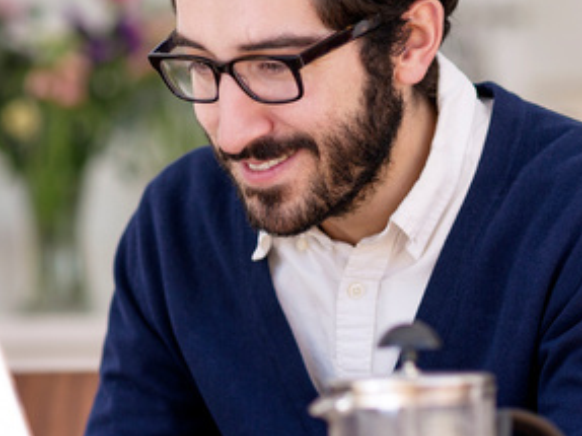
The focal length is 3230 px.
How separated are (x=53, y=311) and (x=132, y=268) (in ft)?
9.41

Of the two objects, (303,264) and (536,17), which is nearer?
(303,264)

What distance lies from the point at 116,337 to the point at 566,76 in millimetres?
6079

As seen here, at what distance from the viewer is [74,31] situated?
536cm

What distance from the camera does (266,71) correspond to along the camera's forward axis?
7.35 ft

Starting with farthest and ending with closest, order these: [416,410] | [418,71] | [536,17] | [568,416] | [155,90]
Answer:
[536,17], [155,90], [418,71], [568,416], [416,410]

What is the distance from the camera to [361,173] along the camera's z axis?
2.38 m

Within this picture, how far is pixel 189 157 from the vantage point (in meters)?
2.73

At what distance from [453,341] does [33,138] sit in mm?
3151

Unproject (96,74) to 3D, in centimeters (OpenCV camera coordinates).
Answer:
(-33, -24, 544)

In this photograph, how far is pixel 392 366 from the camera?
2.38 meters

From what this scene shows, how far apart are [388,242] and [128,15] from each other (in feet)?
10.2

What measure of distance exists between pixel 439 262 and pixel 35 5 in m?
3.30

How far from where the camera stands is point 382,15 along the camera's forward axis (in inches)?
92.2

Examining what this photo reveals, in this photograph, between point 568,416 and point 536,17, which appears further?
point 536,17

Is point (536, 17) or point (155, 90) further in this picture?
point (536, 17)

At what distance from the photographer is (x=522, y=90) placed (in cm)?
853

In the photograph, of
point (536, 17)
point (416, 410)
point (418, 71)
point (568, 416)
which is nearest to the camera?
point (416, 410)

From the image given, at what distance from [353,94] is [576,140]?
184mm

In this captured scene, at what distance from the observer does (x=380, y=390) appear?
57.5 inches

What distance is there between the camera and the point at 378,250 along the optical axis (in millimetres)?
2431

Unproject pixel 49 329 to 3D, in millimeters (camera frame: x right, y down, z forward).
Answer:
(-361, 167, 4834)

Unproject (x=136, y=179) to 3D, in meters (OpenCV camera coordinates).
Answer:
(-0.28, -0.07, 5.97)
